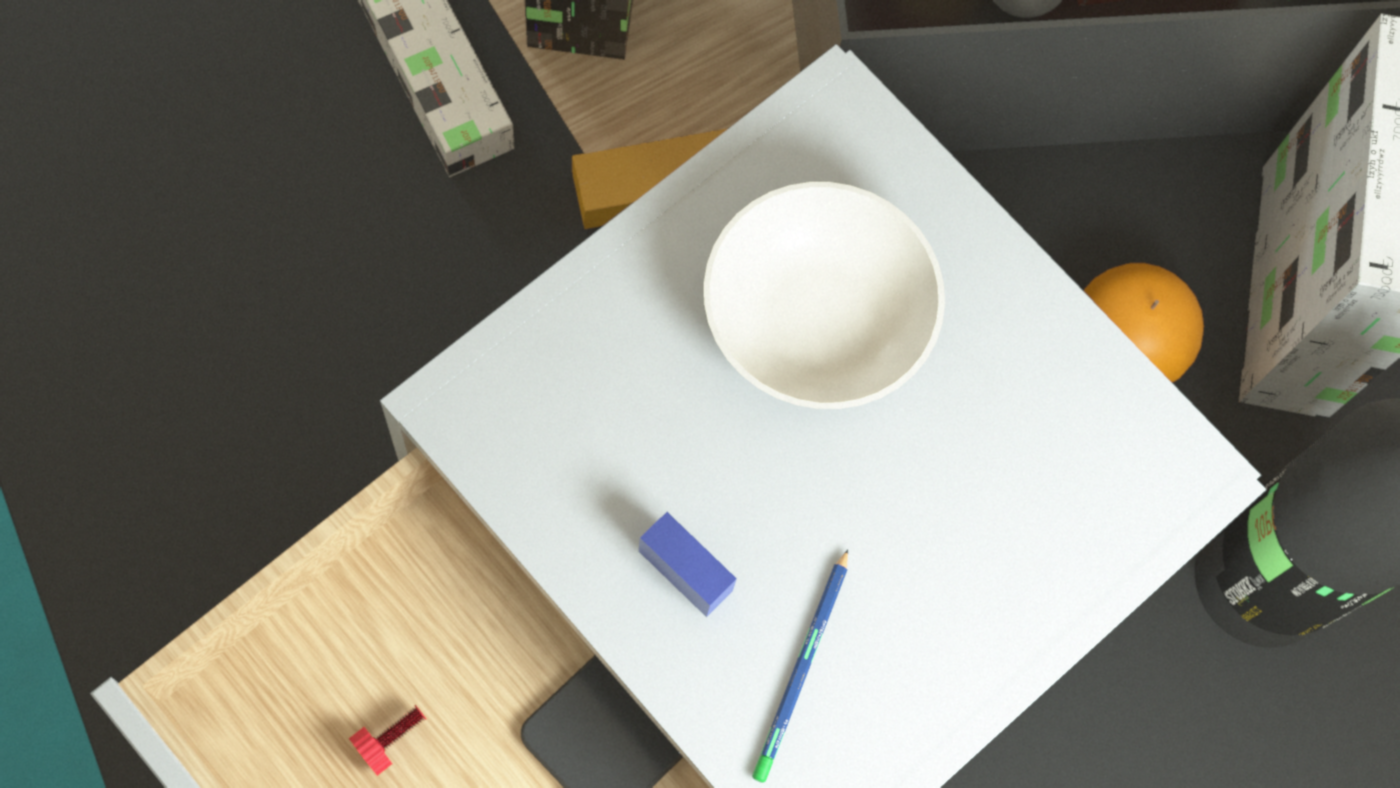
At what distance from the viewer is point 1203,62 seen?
50.19 inches

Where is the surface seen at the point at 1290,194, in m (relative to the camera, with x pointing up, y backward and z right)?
(0.125, -1.297, 0.370)

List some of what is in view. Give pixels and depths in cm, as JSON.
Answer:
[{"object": "pencil", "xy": [801, 670], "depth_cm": 99.3}, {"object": "box", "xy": [1330, 242], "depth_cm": 119.0}]

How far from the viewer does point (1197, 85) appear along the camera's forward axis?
4.286 ft

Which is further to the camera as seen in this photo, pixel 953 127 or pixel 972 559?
pixel 953 127

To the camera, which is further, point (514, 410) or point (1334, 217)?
point (1334, 217)

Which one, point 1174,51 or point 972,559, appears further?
point 1174,51

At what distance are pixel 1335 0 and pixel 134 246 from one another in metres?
0.820

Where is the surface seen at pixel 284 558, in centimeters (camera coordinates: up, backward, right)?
(-8.2, -103.0, -20.7)

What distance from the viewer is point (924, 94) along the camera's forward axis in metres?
1.282

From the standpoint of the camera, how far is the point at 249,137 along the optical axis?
1.345m

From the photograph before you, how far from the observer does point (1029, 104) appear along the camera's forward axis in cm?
131.0

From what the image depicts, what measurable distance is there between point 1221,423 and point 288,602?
60.7 cm

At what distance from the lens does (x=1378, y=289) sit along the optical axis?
44.33 inches

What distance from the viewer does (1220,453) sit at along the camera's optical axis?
1.045 m

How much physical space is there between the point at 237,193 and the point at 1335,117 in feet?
2.243

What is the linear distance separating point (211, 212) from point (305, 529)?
8.66 inches

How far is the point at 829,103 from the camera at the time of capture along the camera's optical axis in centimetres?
109.2
